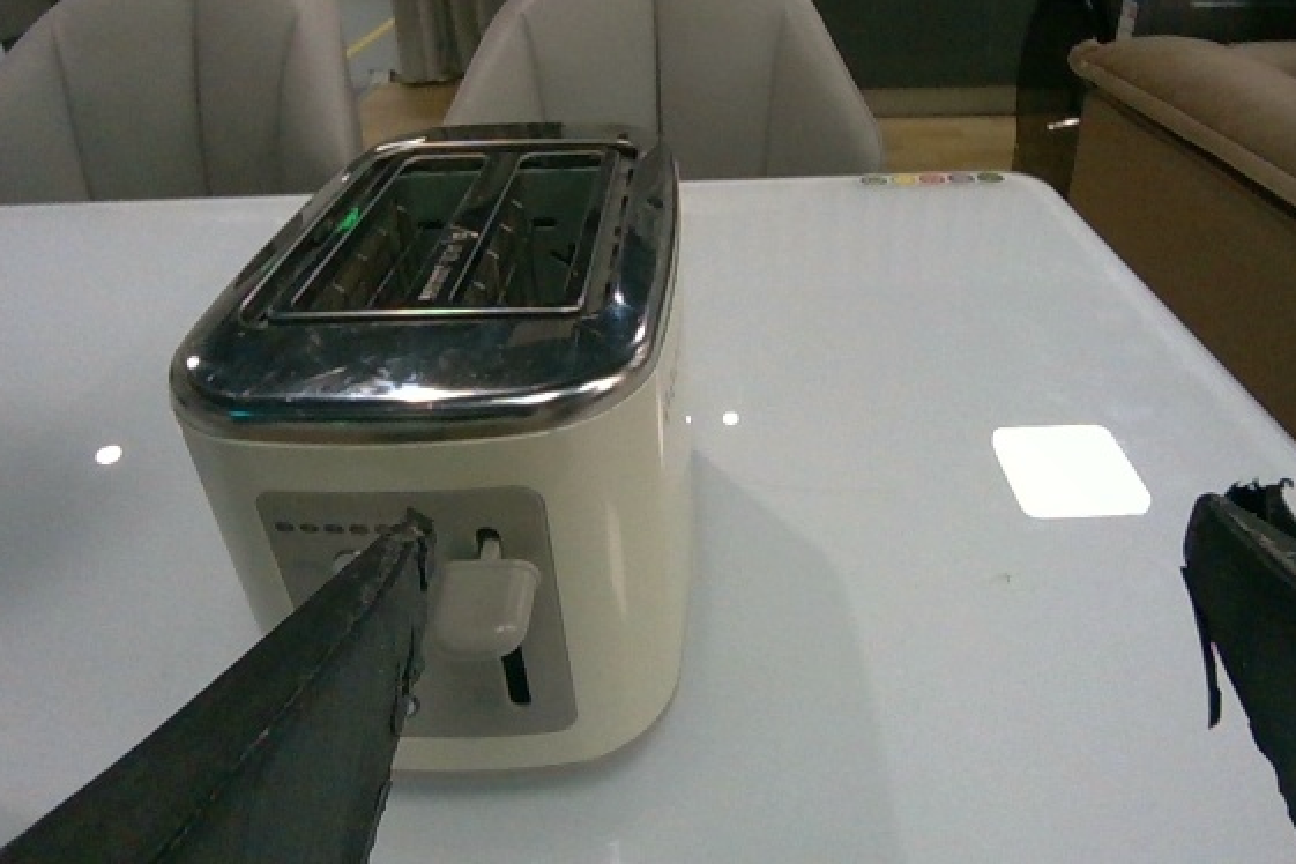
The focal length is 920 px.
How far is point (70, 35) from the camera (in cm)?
102.4
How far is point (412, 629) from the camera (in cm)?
9.6
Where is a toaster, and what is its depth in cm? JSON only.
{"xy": [444, 345], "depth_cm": 27.0}
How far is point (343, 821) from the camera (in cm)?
8.1
